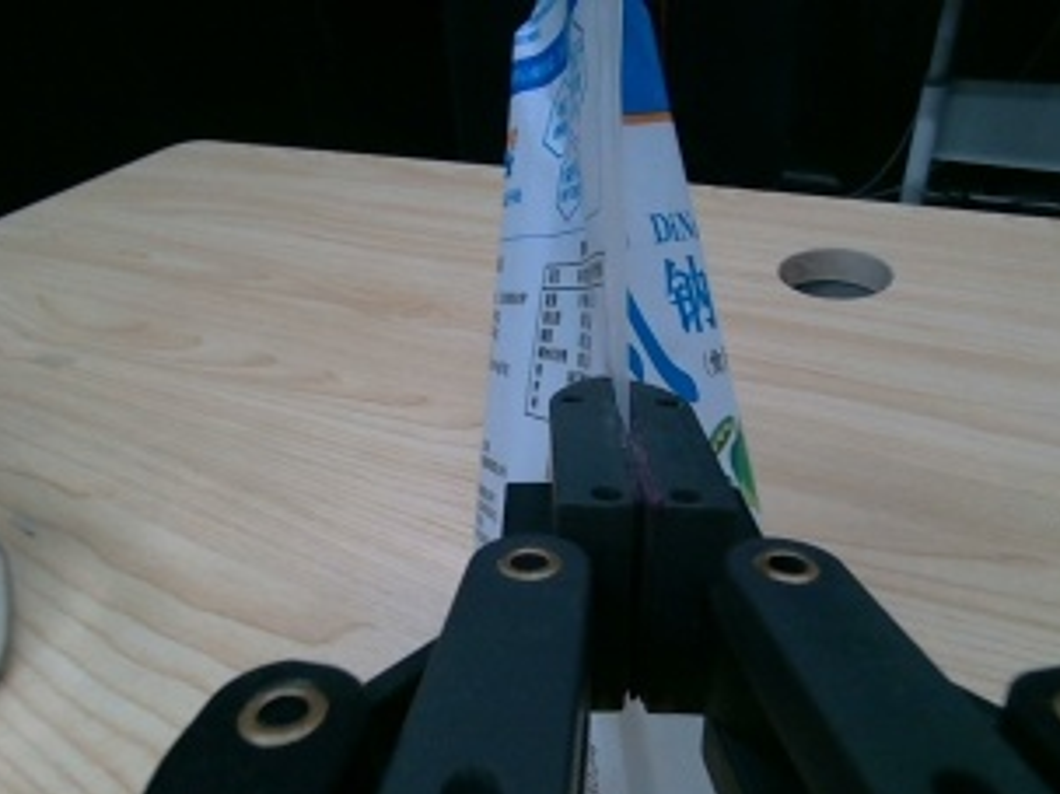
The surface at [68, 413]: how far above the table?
0.0 centimeters
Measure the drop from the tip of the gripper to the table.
9.7 centimeters
